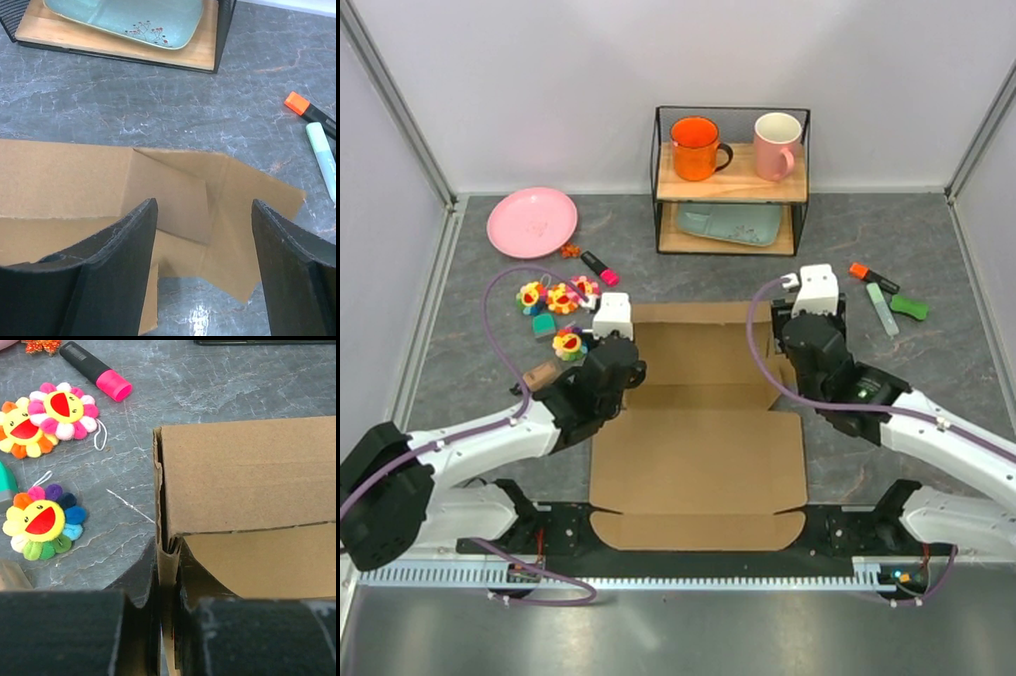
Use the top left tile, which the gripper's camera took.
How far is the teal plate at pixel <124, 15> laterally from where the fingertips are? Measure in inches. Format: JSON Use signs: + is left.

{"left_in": 4.7}

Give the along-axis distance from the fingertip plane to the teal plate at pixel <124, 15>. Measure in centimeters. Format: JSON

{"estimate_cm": 36.2}

